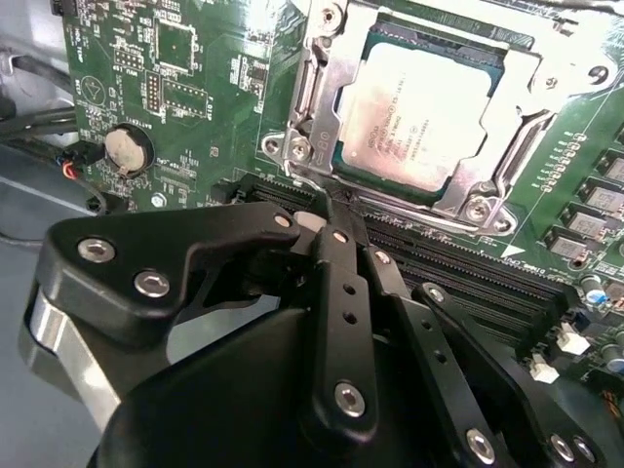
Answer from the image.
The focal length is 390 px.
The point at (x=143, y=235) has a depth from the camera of 7.9 centimeters.
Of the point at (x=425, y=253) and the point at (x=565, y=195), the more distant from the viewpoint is the point at (x=425, y=253).
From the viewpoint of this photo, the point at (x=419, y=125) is 12.8 centimeters away.
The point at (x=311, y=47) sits 12.7 centimeters from the camera.
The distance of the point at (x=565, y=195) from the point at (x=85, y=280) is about 14.6 centimeters.
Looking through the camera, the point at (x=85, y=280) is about 6.4 centimeters away.
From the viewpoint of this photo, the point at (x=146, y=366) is 6.6 centimeters away.
